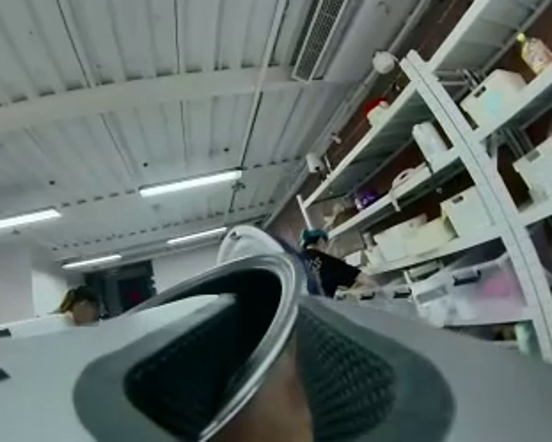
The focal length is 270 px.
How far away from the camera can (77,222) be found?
145.02 inches

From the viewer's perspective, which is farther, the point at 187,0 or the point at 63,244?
the point at 63,244

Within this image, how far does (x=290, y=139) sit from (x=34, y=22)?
293.3 centimetres

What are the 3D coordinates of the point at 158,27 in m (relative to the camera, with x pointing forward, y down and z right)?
(1.353, -1.211, -0.759)

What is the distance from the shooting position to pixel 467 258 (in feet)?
4.32

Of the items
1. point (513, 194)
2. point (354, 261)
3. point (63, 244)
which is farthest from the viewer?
point (63, 244)

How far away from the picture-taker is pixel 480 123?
95.3 centimetres

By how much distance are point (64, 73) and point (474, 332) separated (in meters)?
3.04

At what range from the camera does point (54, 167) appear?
2.29 meters

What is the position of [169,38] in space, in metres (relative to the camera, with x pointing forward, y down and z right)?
(1.461, -1.200, -0.722)

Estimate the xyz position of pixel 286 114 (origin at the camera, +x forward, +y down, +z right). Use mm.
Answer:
(2825, -1173, 125)

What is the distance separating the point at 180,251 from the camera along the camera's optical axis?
5.85 metres

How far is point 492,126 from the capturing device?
89.9 cm

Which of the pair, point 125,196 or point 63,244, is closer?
point 125,196

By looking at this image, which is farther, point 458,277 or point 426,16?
point 426,16

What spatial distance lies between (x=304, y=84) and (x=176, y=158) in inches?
68.26

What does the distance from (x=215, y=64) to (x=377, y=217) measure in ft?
5.82

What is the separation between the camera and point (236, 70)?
1930mm

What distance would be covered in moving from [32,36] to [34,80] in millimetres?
385

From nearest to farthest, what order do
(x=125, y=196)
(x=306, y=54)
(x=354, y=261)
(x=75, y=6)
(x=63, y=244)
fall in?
(x=75, y=6)
(x=306, y=54)
(x=354, y=261)
(x=125, y=196)
(x=63, y=244)

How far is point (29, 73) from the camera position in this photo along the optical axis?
1247mm

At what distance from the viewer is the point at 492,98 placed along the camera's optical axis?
2.826 ft

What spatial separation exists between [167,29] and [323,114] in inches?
82.56
